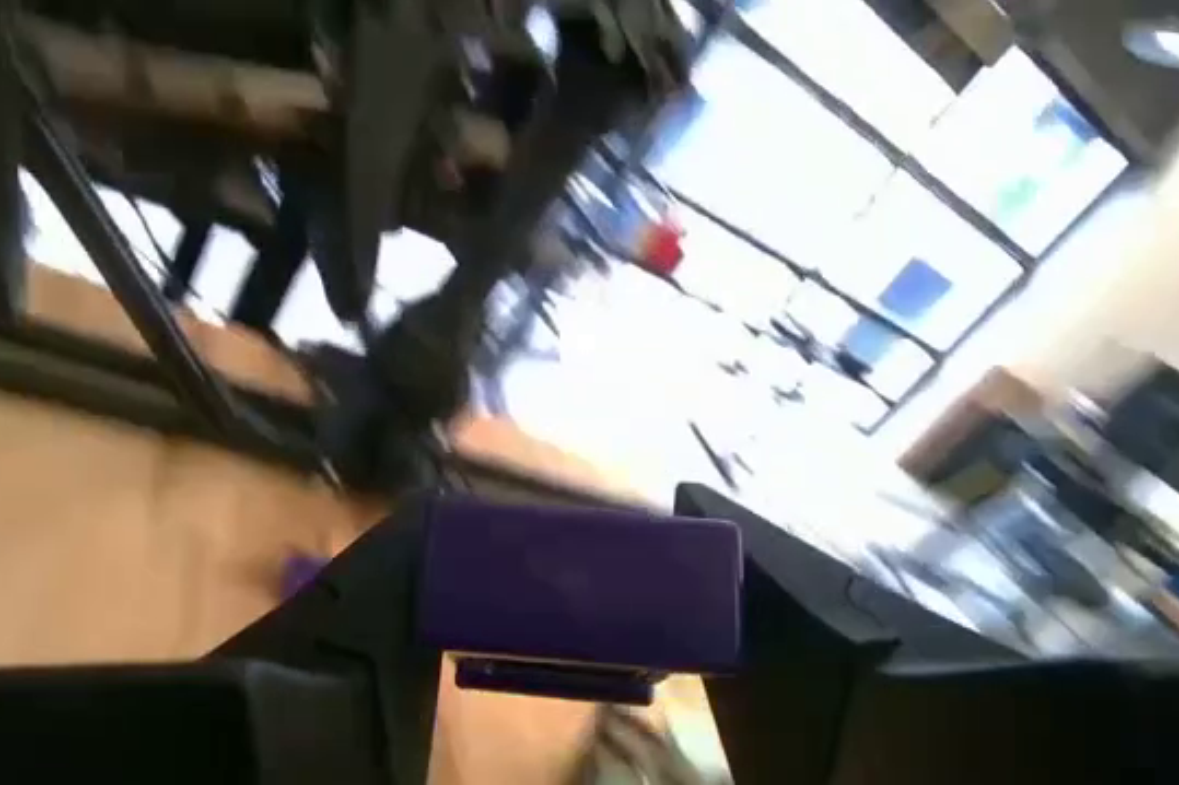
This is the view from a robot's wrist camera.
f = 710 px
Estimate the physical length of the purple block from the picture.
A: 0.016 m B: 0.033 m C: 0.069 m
B
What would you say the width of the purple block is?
0.016 m
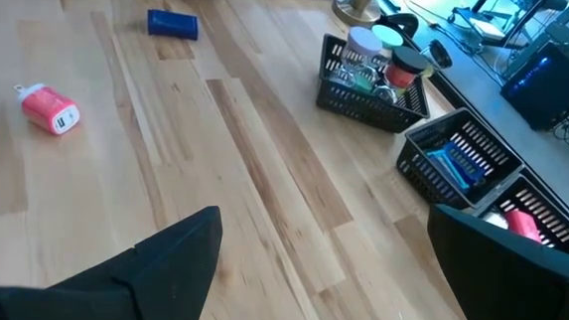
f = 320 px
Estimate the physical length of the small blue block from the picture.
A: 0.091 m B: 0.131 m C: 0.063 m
C
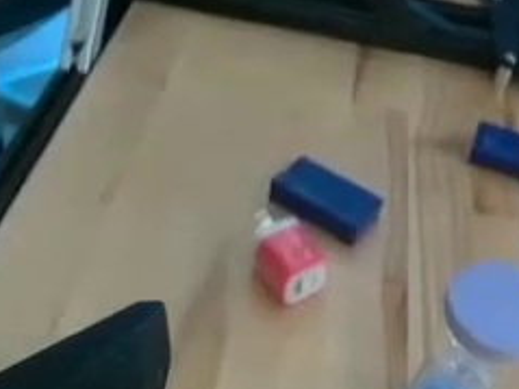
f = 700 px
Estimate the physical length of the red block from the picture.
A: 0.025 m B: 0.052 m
B
